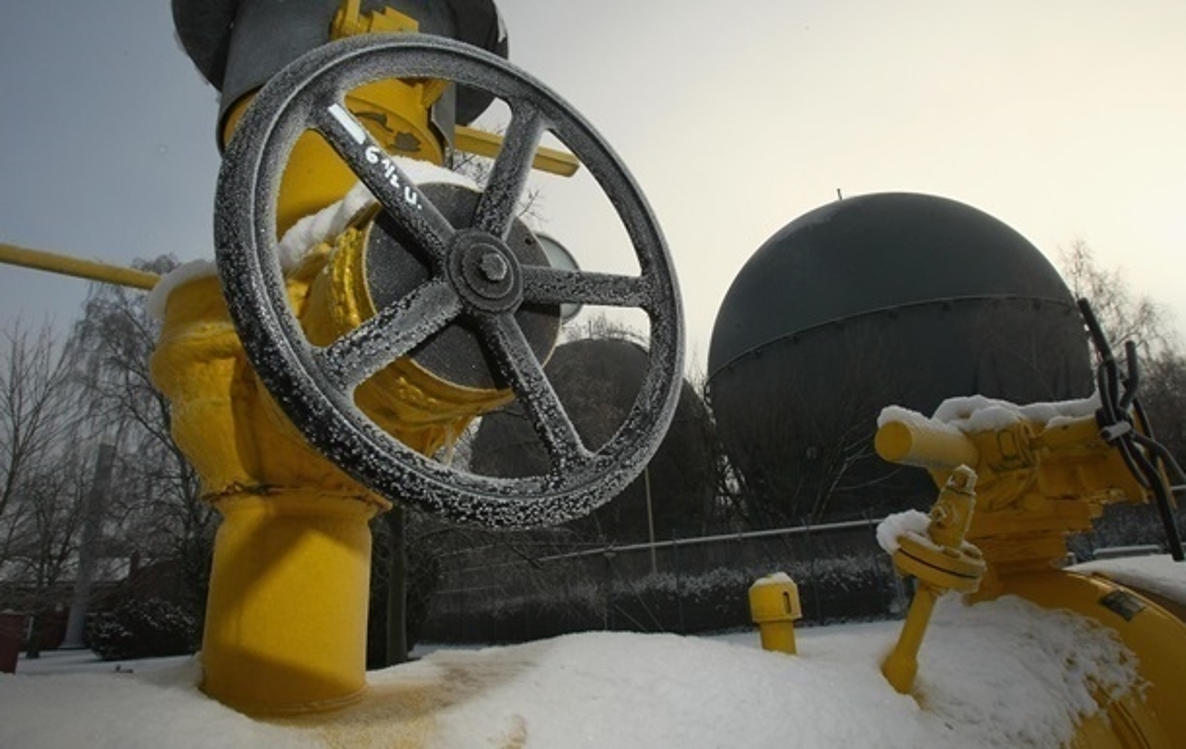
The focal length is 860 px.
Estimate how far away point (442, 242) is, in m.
0.910
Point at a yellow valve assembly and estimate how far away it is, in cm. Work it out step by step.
Position in the image: (934, 570)
Opposite edges: (895, 687), (969, 469)
Size in pixels = √((969 - 895)² + (687 - 469)²) = 230 px
Actual size ≈ 35.1 cm
Depth = focal length · actual size / size in pixels = 860 · 35.1 / 230 = 131.2 cm
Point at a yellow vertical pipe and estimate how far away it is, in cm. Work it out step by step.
Position in the image: (288, 602)
Opposite edges: (273, 713), (302, 491)
Size in pixels = √((302 - 273)² + (713 - 491)²) = 224 px
Actual size ≈ 26.9 cm
Depth = focal length · actual size / size in pixels = 860 · 26.9 / 224 = 103.3 cm
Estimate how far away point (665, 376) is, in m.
1.015
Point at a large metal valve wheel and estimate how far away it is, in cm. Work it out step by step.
Position in the image: (446, 292)
Opposite edges: (275, 78), (609, 495)
Size in pixels = √((609 - 275)² + (495 - 78)²) = 534 px
Actual size ≈ 56.2 cm
Depth = focal length · actual size / size in pixels = 860 · 56.2 / 534 = 90.5 cm
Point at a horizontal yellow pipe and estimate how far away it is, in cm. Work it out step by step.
Position in the image: (494, 146)
Opposite edges: (453, 135), (578, 168)
Size in pixels = √((578 - 453)² + (168 - 135)²) = 129 px
Actual size ≈ 26.0 cm
Depth = focal length · actual size / size in pixels = 860 · 26.0 / 129 = 173.3 cm
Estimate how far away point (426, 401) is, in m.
0.917
